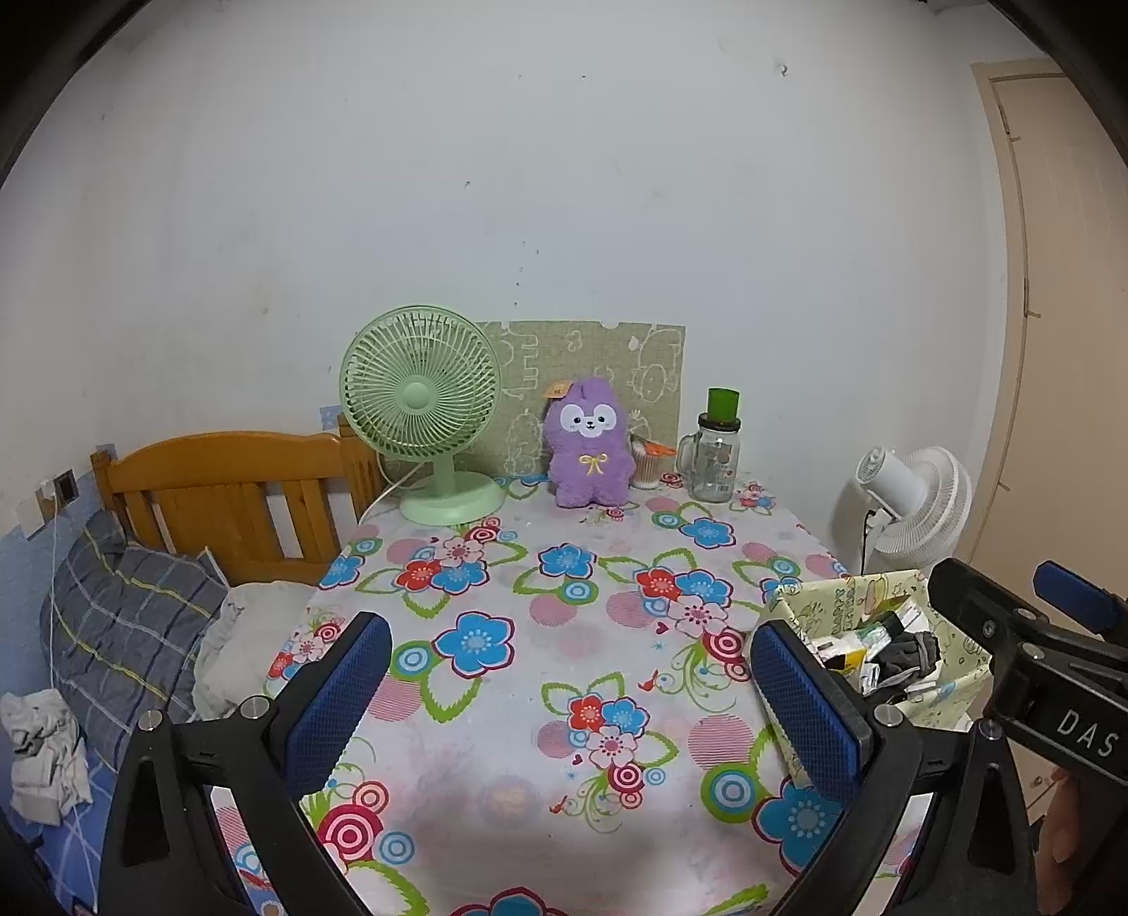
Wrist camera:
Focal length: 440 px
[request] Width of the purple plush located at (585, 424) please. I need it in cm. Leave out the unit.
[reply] 13.0
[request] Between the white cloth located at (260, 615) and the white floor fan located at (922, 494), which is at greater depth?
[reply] white floor fan
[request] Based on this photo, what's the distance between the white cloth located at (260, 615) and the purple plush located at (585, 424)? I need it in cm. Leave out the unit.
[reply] 61.7
